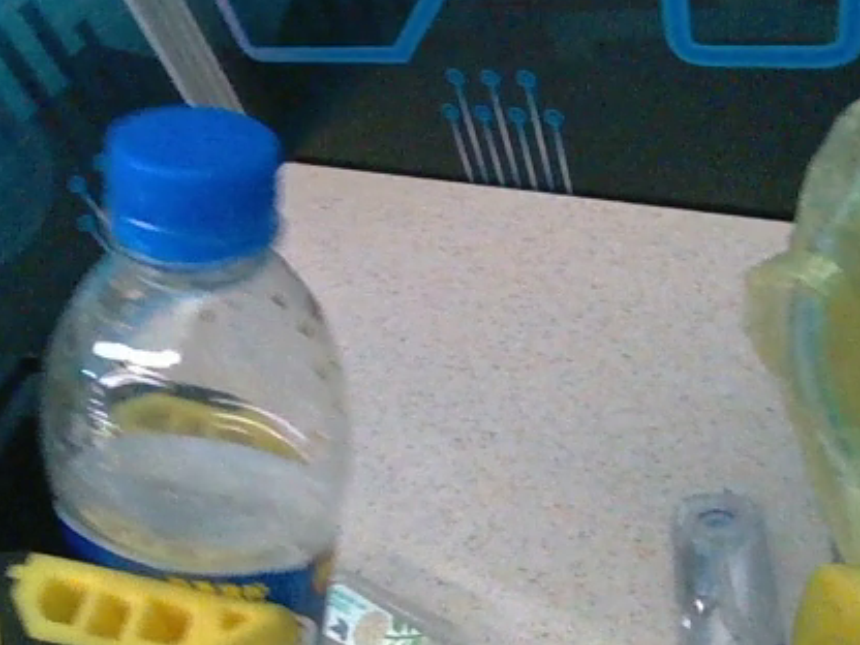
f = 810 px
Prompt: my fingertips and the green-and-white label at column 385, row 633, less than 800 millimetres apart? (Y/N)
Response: Y

